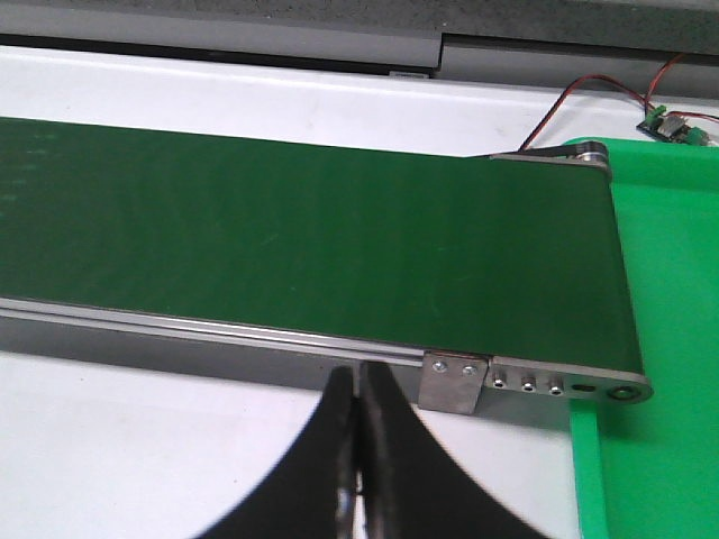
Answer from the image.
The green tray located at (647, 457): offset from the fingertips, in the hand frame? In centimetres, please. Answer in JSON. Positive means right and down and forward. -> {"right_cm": 15.9, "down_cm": 14.5, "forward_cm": 15.7}
